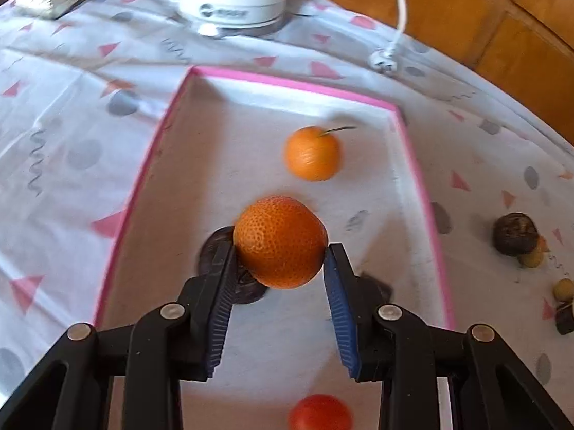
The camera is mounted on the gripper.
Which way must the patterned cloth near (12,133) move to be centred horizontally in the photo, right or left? Right.
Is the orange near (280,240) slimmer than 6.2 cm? Yes.
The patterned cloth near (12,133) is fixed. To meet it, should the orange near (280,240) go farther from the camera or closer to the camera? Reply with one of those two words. Farther.
